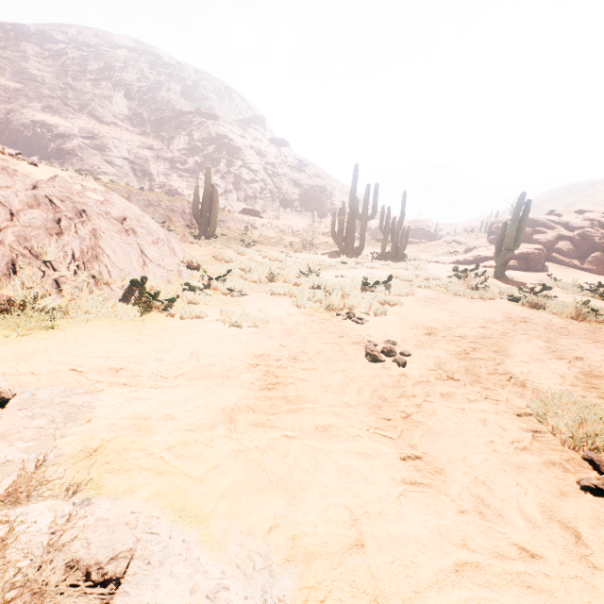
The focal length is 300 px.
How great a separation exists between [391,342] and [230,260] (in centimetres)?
755

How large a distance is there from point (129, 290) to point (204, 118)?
6449cm

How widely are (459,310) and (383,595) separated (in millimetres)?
6494

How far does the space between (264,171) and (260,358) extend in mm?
53001

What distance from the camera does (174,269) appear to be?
22.6 feet

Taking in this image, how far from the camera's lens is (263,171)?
2002 inches

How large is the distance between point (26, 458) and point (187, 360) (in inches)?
68.8

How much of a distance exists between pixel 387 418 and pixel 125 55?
94.1 m

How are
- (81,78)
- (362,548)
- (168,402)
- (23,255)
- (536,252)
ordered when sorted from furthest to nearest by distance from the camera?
(81,78), (536,252), (23,255), (168,402), (362,548)

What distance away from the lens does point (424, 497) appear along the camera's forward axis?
167 cm

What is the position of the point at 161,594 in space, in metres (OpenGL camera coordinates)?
(-0.47, -0.98, -1.01)

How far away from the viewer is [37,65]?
5656cm

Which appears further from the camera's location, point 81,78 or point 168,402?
point 81,78

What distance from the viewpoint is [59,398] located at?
2.16 meters

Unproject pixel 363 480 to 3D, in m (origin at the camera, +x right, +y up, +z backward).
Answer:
(0.36, -1.06, -1.78)

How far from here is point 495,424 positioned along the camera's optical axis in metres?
2.47

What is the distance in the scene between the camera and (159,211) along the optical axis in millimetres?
22641

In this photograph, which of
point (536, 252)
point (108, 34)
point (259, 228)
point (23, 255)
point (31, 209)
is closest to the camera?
point (23, 255)

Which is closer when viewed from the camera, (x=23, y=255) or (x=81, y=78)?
(x=23, y=255)

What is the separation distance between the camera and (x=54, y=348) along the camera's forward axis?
2.85m

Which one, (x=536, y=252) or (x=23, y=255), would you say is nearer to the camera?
(x=23, y=255)

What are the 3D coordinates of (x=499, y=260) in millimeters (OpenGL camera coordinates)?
(8342, 1732, -12742)

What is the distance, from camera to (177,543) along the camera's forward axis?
1.20m
